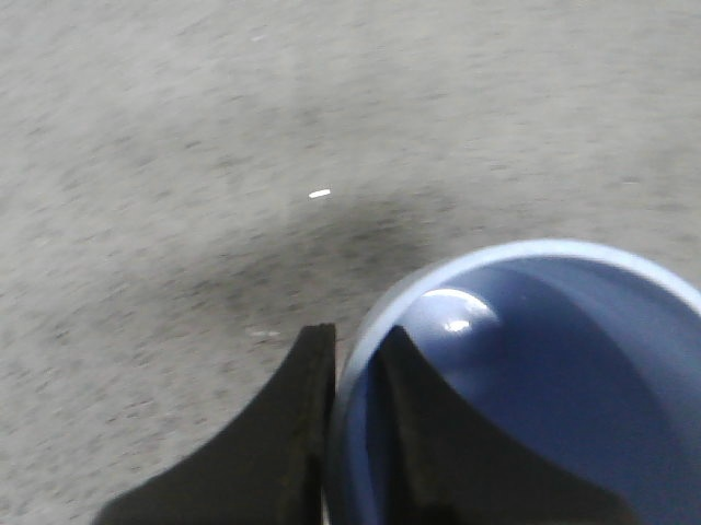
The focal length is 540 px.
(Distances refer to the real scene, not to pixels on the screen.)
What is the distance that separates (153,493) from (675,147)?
27.8 centimetres

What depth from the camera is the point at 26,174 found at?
9.11 inches

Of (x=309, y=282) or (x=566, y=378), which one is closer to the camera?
(x=566, y=378)

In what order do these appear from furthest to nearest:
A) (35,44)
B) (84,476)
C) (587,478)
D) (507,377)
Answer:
(35,44), (84,476), (507,377), (587,478)

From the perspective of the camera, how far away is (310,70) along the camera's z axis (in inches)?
9.84

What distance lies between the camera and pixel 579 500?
0.06m

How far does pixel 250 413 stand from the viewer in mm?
82

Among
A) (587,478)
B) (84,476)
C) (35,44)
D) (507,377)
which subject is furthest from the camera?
(35,44)

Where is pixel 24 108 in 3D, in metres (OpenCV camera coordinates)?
(-0.142, -0.056, 0.236)

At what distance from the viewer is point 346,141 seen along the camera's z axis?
0.809 ft

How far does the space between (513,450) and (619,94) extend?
240mm

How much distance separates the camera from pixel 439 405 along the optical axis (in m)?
0.08

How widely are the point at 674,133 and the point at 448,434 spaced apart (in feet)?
0.81

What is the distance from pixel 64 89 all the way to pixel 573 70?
23.6 cm

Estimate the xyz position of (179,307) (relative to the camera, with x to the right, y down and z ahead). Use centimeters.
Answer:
(-7.3, 3.0, 22.9)

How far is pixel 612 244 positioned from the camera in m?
0.25

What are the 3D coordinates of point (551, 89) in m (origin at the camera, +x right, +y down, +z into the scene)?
(0.096, -0.072, 0.260)

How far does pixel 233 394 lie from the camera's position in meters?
0.23

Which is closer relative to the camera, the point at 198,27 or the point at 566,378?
the point at 566,378

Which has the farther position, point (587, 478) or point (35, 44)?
point (35, 44)

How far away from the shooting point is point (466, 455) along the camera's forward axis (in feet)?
0.23

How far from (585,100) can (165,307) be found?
216mm

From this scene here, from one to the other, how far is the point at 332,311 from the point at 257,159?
7.6cm
